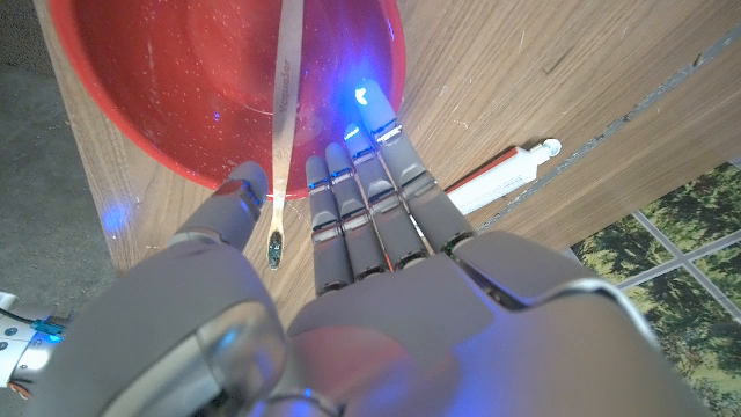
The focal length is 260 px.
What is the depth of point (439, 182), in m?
0.308
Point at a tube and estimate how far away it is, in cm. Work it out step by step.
Pixel: (503, 174)
Opposite edges: (496, 155), (515, 189)
Apparent span = √((515 - 496)² + (189 - 155)²) = 39 px
Actual span ≈ 4.0 cm
Depth = focal length · actual span / apparent span = 260 · 4.0 / 39 = 26.7 cm
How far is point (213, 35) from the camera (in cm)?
16.4
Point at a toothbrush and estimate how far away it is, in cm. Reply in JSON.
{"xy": [285, 94], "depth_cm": 16.1}
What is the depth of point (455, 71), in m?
0.208
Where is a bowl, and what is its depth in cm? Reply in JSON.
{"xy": [152, 104], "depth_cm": 16.2}
